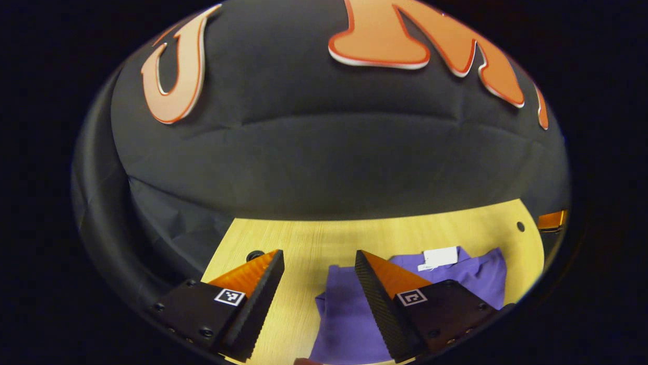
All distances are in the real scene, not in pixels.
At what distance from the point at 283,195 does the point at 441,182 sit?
35.7 centimetres

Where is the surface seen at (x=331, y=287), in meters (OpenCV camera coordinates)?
(0.017, 0.240, 0.274)

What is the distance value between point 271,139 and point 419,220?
1.367 feet

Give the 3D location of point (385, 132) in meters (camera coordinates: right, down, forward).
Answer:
(0.096, -0.089, 0.237)

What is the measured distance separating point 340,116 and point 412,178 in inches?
7.66

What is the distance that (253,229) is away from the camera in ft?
1.46

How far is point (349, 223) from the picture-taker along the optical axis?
0.42 metres

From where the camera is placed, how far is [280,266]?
5.15 inches

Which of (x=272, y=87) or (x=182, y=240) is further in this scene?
(x=182, y=240)

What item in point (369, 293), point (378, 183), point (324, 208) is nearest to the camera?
point (369, 293)

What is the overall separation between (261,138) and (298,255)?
0.30m

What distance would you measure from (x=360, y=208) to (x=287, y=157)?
0.703ft

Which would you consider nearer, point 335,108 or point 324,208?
point 335,108

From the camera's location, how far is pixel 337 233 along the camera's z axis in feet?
1.31

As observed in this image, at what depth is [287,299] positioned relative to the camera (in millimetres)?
258

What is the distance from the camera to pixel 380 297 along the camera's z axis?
2.84 inches

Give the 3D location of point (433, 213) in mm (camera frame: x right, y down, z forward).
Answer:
(303, 95, 383)

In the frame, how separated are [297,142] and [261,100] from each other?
0.334ft

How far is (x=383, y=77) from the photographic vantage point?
0.567ft

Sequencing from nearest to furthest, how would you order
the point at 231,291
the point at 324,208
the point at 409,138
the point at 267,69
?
the point at 231,291 < the point at 267,69 < the point at 409,138 < the point at 324,208

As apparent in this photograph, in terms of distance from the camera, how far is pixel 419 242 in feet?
1.09

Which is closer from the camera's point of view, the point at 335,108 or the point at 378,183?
the point at 335,108

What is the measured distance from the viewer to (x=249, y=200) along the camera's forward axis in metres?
0.40
